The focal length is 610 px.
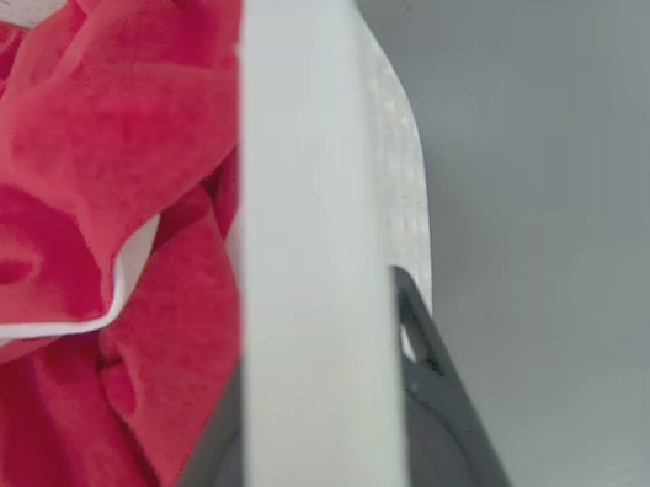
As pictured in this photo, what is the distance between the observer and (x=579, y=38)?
0.565ft

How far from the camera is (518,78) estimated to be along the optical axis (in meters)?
0.185

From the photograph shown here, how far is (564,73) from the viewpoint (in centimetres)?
17.5

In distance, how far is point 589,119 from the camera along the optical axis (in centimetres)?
17.6
